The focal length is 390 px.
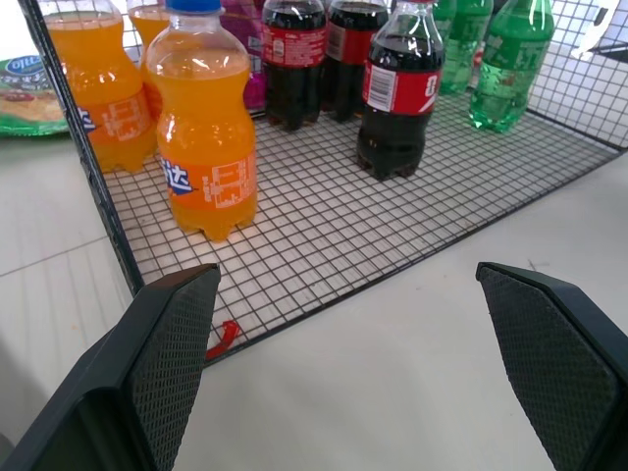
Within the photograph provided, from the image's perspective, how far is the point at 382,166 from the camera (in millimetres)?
328

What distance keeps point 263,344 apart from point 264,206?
0.413 feet

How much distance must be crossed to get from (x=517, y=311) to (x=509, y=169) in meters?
0.326

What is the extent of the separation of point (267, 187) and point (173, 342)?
0.849 feet

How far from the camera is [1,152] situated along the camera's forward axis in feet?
1.138

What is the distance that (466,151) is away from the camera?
391mm

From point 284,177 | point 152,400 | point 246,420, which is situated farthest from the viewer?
point 284,177

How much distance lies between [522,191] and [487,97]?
125 mm

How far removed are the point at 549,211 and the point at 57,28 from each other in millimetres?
388

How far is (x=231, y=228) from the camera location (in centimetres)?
27.1

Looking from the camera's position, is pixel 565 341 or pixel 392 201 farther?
pixel 392 201

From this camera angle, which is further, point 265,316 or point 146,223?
point 146,223

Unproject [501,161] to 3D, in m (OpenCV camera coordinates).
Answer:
(0.187, -0.076, 0.378)

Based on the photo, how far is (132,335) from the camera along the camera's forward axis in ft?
0.219

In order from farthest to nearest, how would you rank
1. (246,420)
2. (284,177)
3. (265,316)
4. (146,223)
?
1. (284,177)
2. (146,223)
3. (265,316)
4. (246,420)

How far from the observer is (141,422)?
61mm

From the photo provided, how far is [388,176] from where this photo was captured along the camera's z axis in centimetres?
34.7

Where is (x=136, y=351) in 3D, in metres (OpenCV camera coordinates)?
(-0.029, 0.019, 0.063)

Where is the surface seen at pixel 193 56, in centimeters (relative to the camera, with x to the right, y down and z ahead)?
(-6.2, -9.4, 19.8)

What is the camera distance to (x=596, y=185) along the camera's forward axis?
1.158 ft

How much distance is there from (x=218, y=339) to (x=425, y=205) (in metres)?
0.196

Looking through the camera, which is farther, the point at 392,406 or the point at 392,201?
the point at 392,201

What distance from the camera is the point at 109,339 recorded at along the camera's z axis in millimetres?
67
